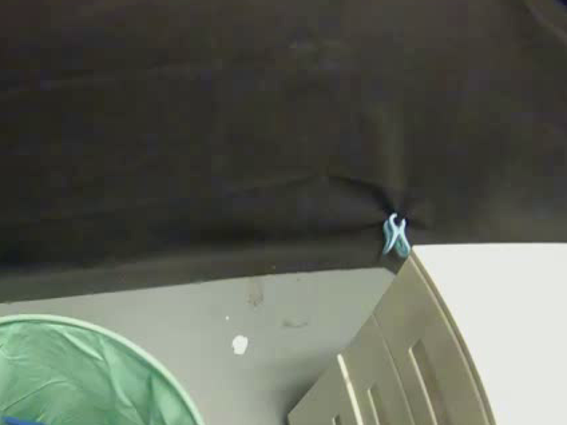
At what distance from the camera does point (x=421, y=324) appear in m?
About 0.505 metres.
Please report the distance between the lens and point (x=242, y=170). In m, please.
About 1.042 metres.
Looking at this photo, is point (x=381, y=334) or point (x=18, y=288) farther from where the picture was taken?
Point (x=18, y=288).
